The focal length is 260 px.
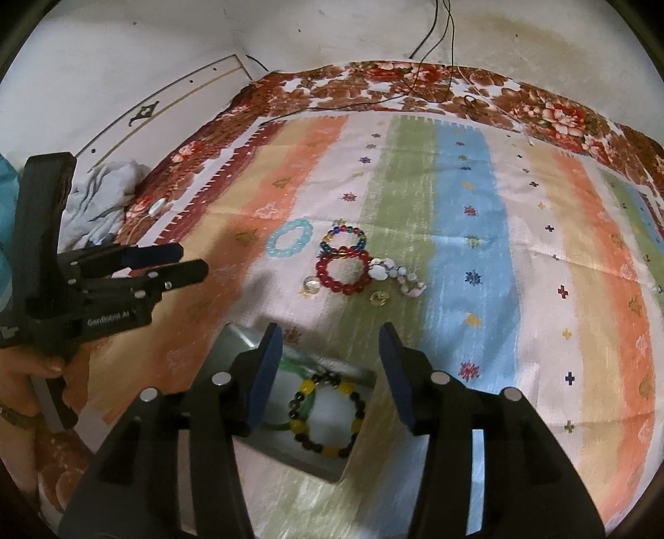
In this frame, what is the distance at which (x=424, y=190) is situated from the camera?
379 mm

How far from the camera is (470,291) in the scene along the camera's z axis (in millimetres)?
265

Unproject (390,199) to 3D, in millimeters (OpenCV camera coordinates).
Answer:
(91, -107, 378)

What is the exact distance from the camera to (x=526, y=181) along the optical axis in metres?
0.358

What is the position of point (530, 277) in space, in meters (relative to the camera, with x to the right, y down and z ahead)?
(0.255, 0.012, 0.254)

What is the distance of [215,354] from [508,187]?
1.628ft

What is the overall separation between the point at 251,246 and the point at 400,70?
0.884 metres

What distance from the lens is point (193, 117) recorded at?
2.541ft

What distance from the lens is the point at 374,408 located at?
8.30 inches

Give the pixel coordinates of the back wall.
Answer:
[436, 24]

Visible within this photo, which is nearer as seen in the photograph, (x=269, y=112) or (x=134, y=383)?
(x=134, y=383)

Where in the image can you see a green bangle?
(286,365)

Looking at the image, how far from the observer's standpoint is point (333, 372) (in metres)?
0.209

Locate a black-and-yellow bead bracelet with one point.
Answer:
(328,415)

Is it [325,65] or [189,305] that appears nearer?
[189,305]

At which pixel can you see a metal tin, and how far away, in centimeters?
[231,344], 22.3 centimeters

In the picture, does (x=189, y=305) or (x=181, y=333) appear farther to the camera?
(x=189, y=305)

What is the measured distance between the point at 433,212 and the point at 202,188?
0.477 metres

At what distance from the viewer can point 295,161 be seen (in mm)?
490

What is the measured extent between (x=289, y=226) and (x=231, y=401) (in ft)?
1.066

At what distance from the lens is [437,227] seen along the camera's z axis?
1.082ft
